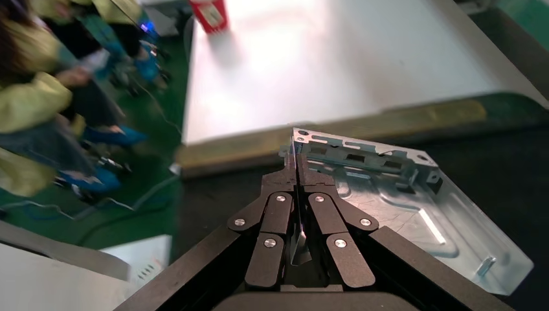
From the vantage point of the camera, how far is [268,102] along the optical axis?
1.641ft

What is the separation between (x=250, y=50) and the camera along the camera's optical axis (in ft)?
1.937

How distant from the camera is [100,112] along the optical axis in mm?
1090

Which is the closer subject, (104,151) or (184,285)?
(184,285)

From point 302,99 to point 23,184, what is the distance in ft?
3.606

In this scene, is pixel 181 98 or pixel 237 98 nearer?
pixel 237 98

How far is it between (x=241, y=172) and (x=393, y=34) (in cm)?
40.7

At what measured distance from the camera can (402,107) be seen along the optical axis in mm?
446

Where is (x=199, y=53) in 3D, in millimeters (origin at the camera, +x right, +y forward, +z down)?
(-167, 610, -228)

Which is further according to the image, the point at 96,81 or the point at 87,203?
the point at 87,203

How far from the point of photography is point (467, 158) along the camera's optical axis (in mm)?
357

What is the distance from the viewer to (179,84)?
1636 millimetres

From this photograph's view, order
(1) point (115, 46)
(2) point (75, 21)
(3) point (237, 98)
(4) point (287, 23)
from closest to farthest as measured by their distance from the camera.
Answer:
(3) point (237, 98) < (4) point (287, 23) < (2) point (75, 21) < (1) point (115, 46)

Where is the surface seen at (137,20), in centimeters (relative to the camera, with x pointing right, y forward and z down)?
(-67.1, 135.4, -66.8)

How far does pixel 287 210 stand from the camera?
10.6 centimetres

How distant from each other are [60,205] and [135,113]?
0.581 meters

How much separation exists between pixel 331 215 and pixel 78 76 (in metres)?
1.079

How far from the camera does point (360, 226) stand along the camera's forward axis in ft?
0.319

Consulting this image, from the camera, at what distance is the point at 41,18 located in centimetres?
120.3

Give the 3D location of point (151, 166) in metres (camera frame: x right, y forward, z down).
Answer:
(-0.593, 1.334, 0.039)

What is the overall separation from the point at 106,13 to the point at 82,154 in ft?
2.200

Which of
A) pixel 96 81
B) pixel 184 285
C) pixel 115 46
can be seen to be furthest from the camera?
pixel 115 46

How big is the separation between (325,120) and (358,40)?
21.3cm
